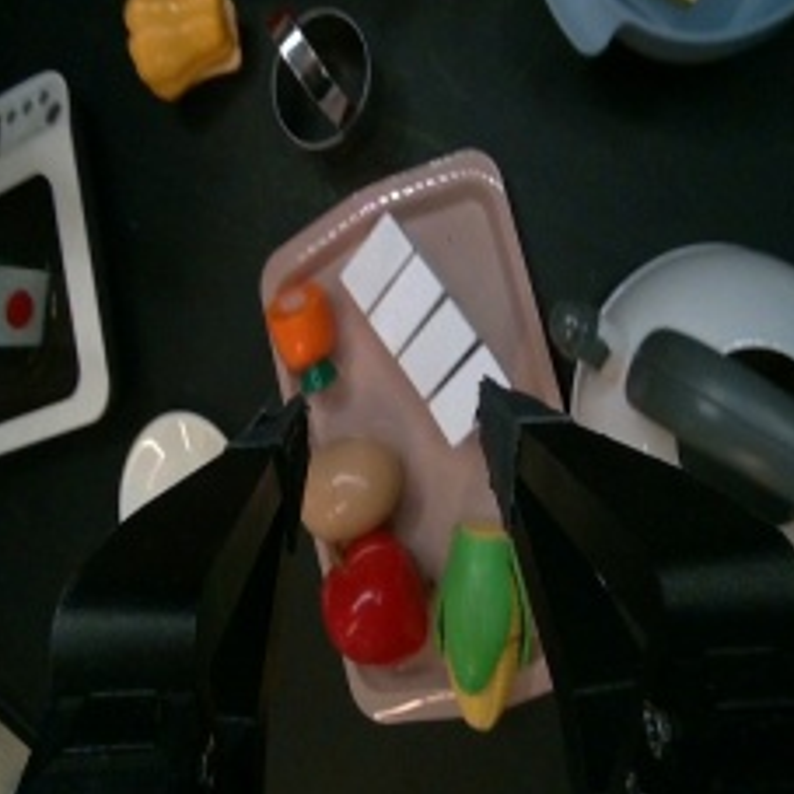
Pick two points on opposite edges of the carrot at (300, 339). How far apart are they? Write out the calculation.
Real size ≈ 3.6 cm
Edge pixels: (274, 339), (334, 339)
Apparent size = 334 - 274 = 60 px
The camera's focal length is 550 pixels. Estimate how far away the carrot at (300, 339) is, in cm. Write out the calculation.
Distance = focal length · real size / apparent size = 550 · 3.6 / 60 = 33.0 cm
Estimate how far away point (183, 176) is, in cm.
39.1
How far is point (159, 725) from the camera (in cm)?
6.8
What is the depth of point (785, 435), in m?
0.24
